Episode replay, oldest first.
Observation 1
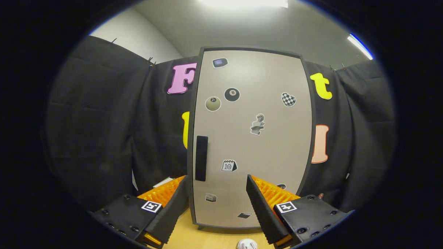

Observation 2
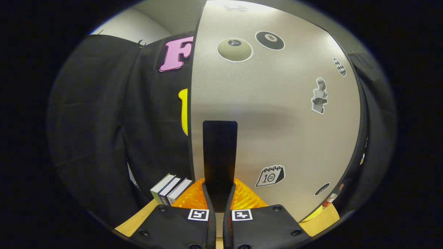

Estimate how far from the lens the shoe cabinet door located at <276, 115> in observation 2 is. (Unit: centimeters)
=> 15.4cm
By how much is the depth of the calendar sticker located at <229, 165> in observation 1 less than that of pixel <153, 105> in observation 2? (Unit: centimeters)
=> 31.0cm
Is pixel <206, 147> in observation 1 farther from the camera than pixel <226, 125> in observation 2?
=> yes
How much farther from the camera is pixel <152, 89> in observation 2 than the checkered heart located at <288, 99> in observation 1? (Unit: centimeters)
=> 32.3cm
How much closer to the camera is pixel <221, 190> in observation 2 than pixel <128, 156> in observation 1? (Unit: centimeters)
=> 60.2cm
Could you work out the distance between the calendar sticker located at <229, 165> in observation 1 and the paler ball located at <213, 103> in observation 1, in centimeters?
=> 20.2cm
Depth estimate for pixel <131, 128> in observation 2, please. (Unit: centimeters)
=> 63.0cm
